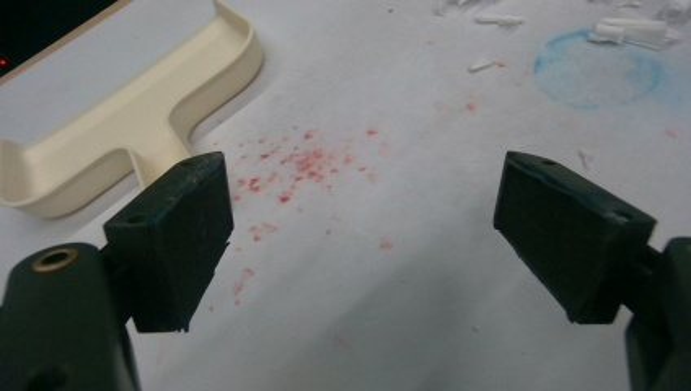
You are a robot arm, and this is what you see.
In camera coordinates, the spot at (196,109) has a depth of 0.200 m.
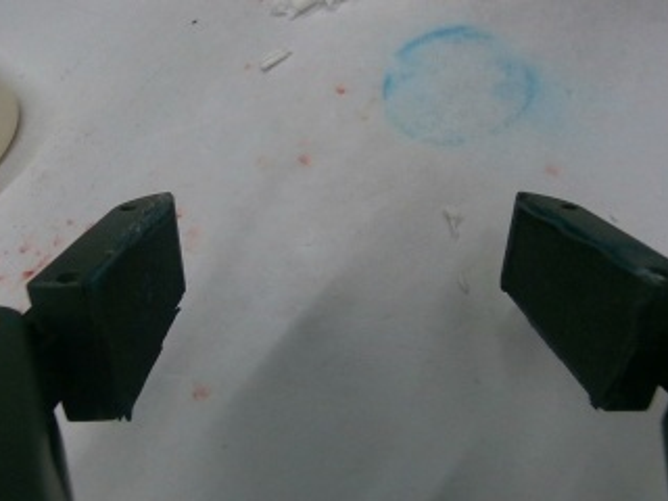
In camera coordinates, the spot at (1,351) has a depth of 0.063 m.
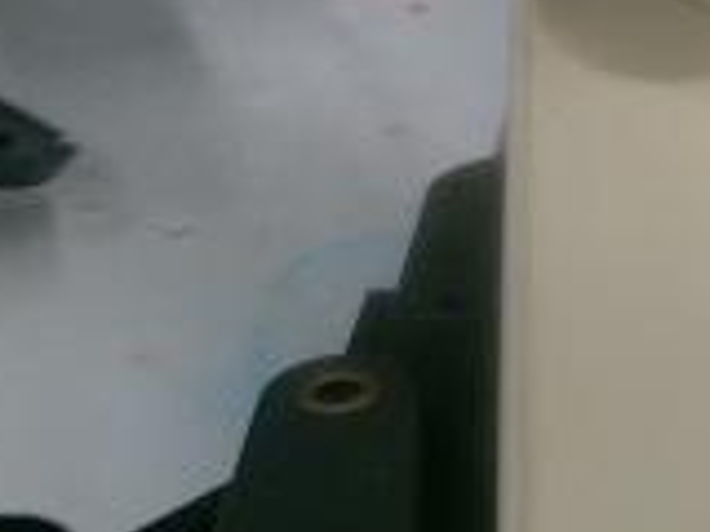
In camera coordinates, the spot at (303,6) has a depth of 0.241 m.
